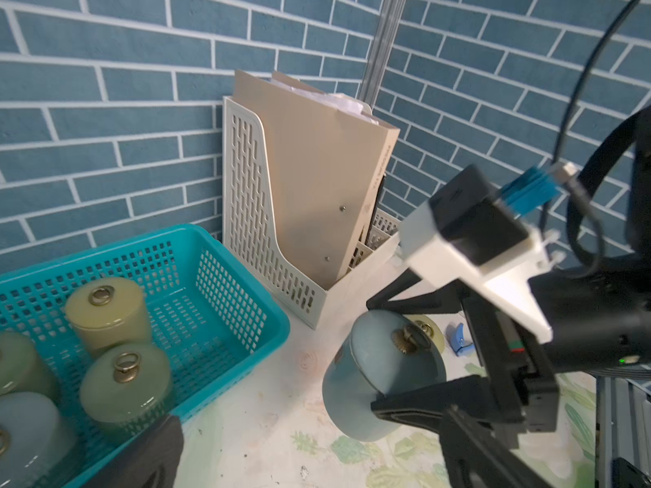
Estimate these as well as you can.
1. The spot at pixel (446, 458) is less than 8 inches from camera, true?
Yep.
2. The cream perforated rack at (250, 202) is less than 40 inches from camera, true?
Yep.
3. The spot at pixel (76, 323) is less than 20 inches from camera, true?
Yep.
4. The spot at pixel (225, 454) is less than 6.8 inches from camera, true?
Nope.
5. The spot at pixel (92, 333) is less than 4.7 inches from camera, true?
Nope.
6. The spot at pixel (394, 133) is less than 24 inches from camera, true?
Yep.
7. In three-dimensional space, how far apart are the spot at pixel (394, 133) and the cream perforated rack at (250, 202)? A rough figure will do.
Around 10 inches.
